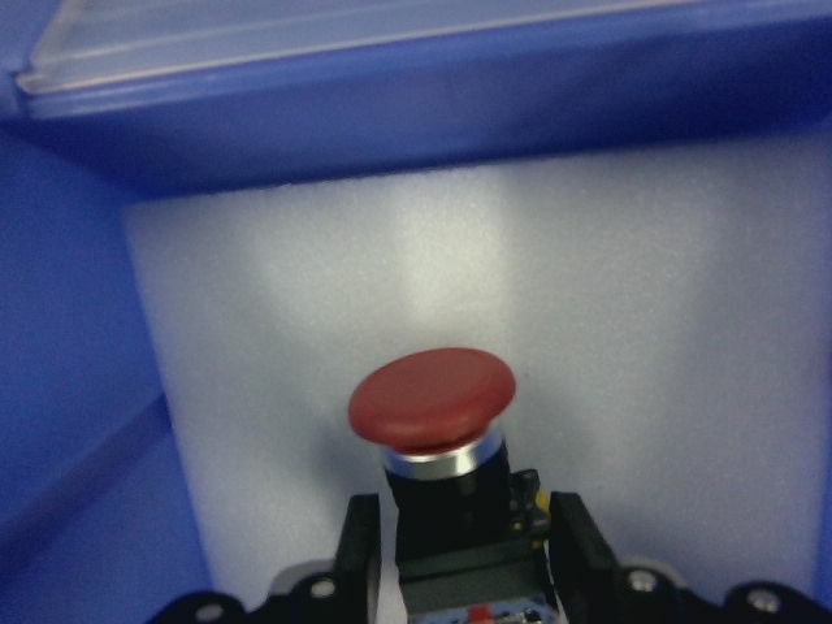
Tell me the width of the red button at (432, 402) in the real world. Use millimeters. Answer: 38 millimeters.
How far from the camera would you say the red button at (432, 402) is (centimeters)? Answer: 13.0 centimeters.
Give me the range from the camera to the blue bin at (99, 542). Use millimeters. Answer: 137 millimeters.
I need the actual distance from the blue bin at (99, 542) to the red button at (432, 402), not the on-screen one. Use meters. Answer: 0.083 meters.
